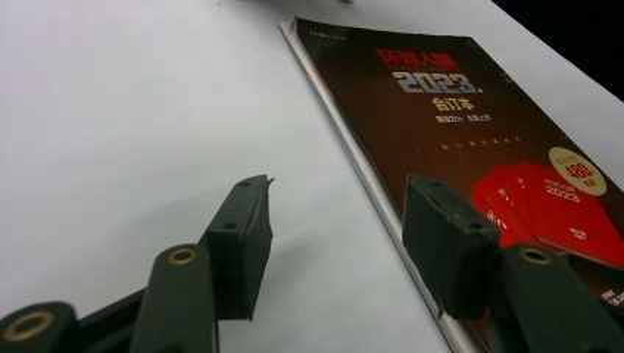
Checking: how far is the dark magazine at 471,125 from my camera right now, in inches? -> 8.9 in
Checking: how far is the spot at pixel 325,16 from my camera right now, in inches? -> 10.5 in
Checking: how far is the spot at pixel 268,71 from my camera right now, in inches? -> 7.9 in
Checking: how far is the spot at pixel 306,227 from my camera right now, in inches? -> 5.7 in
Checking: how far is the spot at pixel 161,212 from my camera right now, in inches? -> 5.0 in
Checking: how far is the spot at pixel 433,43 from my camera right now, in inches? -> 11.4 in
